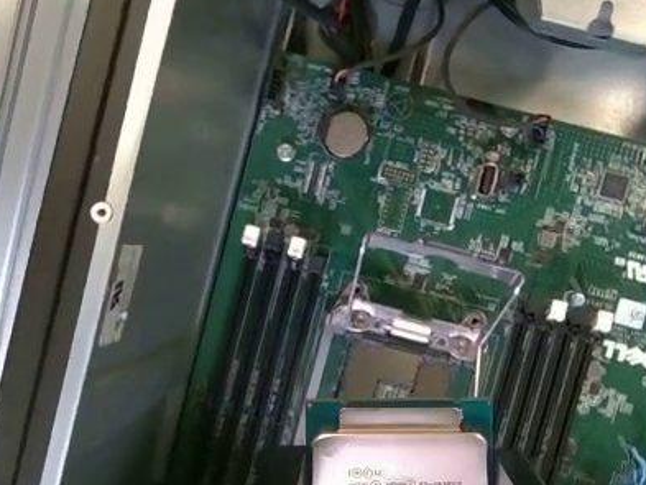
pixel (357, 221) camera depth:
29.2 centimetres.
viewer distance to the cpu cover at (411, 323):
28.1 centimetres.
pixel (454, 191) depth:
29.0 centimetres.
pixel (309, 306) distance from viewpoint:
28.8 centimetres.
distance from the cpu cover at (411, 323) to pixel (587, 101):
13.2 centimetres.
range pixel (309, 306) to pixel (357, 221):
4.4 centimetres.
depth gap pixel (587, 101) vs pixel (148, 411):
4.2 centimetres.
